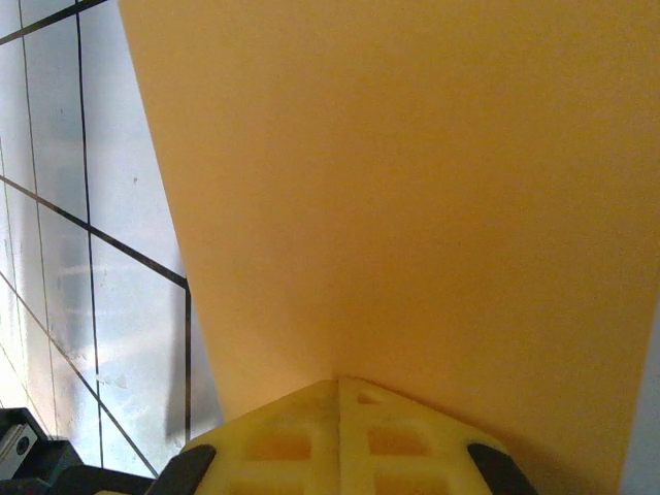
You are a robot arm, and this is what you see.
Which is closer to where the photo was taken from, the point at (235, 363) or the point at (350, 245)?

point at (350, 245)

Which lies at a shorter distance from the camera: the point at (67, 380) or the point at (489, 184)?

point at (489, 184)

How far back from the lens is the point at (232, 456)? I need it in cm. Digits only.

6

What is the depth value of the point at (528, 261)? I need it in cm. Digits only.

6

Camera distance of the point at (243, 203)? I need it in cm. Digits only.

11

